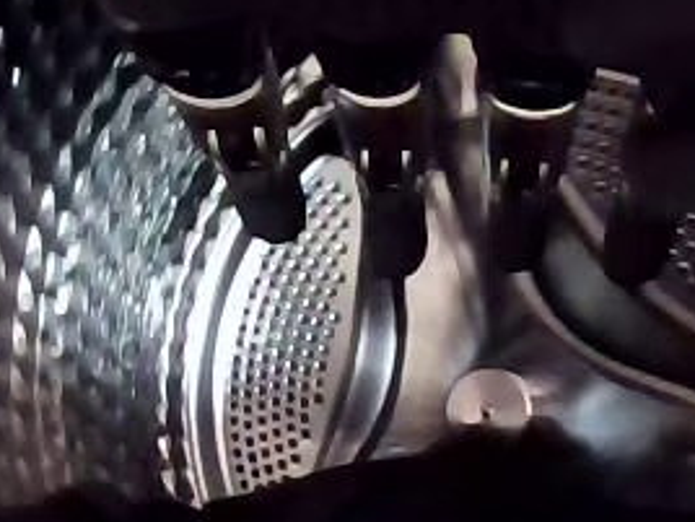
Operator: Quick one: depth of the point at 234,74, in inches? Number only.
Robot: 5.2
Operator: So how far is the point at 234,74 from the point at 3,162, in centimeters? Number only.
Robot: 28.8
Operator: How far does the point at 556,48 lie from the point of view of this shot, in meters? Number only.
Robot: 0.068
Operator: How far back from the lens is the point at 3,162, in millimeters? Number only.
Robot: 390
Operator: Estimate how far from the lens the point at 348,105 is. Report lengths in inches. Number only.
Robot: 5.5
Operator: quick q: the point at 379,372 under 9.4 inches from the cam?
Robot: No.
